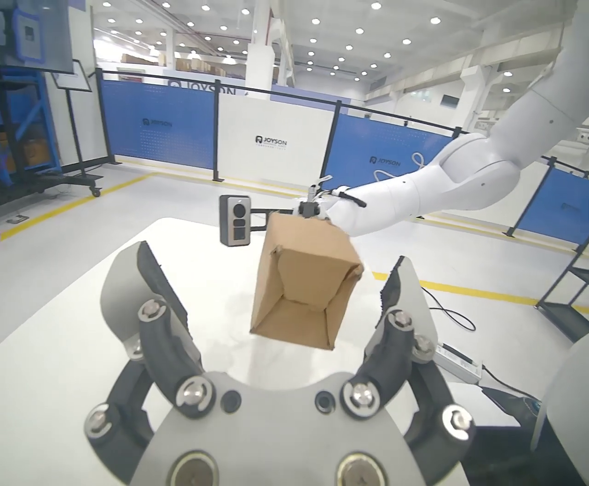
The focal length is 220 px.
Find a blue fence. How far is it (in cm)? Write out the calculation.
Location: (166, 124)
Endpoints: (153, 159), (162, 85)
Size in the image = √((162 − 153)² + (159 − 85)²) = 75 px
Physical size ≈ 90.2 cm
Depth = focal length × physical size / size in the image = 220 × 90.2 / 75 = 264.6 cm
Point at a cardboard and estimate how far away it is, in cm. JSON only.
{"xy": [301, 314], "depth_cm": 19.0}
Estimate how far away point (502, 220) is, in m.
3.076
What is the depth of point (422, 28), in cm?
345.9
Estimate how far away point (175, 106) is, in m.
2.594
